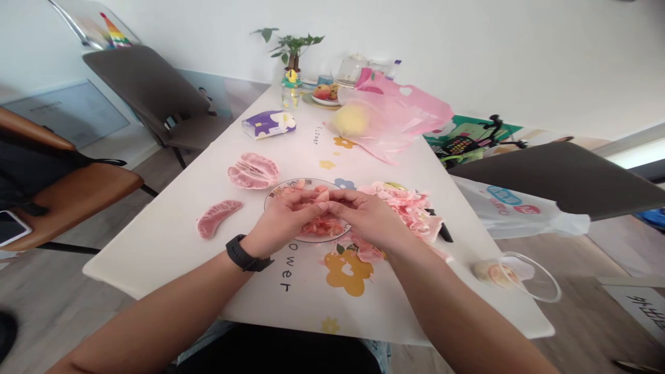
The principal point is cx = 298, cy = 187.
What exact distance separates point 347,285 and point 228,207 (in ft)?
0.991

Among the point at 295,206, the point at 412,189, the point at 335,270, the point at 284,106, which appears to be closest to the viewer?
the point at 295,206

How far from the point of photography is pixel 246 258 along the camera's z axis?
0.206 metres

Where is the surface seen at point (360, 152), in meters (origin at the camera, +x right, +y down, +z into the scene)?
(0.223, -0.168, 0.584)

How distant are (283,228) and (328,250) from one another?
0.173 metres

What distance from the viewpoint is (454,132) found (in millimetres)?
1264

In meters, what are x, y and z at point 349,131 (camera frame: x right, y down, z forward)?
(0.181, -0.262, 0.575)

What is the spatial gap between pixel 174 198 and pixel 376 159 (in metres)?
0.608

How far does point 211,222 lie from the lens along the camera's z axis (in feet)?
1.053

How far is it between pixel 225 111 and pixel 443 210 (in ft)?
5.304

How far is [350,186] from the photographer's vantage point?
0.461m

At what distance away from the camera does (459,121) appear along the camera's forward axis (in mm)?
1186

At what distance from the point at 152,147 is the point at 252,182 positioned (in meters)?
1.626

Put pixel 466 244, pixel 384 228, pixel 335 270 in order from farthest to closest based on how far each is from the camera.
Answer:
pixel 466 244 > pixel 335 270 > pixel 384 228

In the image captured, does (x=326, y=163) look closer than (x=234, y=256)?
No

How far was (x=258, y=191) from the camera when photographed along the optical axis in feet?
1.287

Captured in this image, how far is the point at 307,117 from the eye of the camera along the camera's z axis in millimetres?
715

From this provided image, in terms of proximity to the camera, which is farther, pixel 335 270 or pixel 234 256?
pixel 335 270

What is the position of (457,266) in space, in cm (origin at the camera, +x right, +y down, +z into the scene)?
(33.3, 21.9, 33.6)

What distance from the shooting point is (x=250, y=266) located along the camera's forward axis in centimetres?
20.5

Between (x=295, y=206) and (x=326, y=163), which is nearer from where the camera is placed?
(x=295, y=206)

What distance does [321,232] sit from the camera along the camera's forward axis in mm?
327

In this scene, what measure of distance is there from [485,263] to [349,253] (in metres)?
0.272
